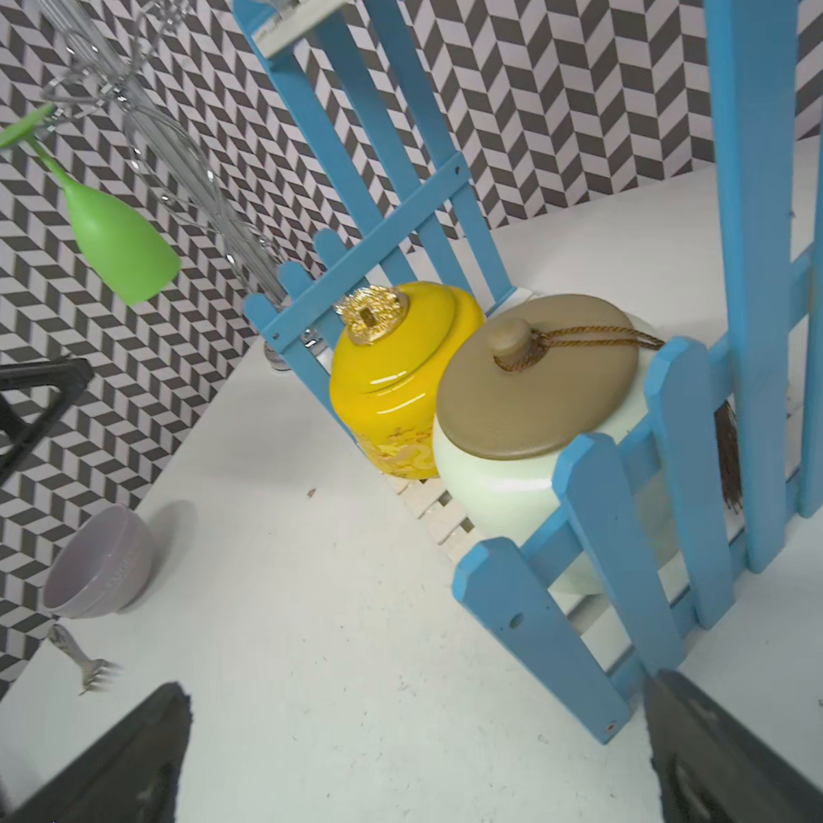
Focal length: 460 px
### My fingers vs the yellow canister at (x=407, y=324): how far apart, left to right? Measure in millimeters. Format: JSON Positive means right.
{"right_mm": 9}

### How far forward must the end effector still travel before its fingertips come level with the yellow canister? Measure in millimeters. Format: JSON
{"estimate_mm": 239}

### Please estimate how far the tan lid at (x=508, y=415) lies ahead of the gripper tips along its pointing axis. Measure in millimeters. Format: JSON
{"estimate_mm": 126}

